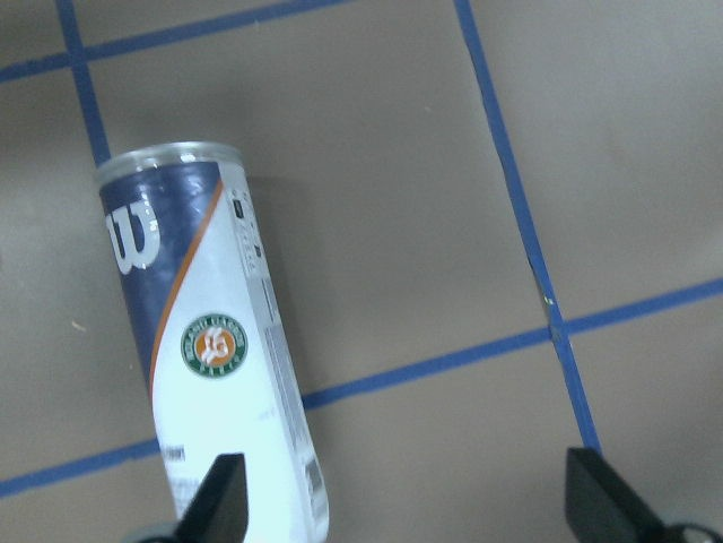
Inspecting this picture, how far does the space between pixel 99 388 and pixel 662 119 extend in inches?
15.48

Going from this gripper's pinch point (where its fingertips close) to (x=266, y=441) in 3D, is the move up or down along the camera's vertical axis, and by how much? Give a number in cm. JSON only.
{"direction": "down", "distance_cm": 2.1}

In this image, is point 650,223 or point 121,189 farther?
point 650,223

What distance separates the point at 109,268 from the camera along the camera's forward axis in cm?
31.7

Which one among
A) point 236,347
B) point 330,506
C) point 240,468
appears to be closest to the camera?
point 240,468

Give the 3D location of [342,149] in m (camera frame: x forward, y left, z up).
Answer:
(0.329, 0.013, 0.077)

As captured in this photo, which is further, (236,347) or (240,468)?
(236,347)

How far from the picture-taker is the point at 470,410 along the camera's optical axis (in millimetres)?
327

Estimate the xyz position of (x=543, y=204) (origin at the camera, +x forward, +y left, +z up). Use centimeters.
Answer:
(33.5, -11.6, 4.4)

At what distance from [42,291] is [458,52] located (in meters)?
0.296

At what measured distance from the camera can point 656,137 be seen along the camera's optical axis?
341mm

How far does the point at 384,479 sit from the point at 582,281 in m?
0.176

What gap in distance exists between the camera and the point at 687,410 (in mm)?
335

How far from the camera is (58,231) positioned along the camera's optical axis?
31.6cm

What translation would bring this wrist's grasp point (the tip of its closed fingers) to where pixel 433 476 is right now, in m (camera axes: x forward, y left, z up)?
(0.163, -0.031, -0.068)

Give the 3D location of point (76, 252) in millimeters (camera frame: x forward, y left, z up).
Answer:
(316, 173, 12)

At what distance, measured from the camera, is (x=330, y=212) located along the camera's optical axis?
0.327 m

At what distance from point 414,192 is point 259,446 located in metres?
0.176

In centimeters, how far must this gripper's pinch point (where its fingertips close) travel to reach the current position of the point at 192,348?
12.8

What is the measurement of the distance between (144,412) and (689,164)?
1.244 feet

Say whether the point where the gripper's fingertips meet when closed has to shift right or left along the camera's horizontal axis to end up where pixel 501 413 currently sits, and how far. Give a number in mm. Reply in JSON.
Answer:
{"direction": "right", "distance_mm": 74}

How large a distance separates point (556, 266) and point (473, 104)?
0.379 ft

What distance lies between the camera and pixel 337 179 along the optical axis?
1.076 ft

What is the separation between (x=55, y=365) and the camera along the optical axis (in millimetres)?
313

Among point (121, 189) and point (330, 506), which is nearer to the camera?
point (121, 189)

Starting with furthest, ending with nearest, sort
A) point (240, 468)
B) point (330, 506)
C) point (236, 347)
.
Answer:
point (330, 506) → point (236, 347) → point (240, 468)

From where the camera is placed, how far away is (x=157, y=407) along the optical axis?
0.837 ft
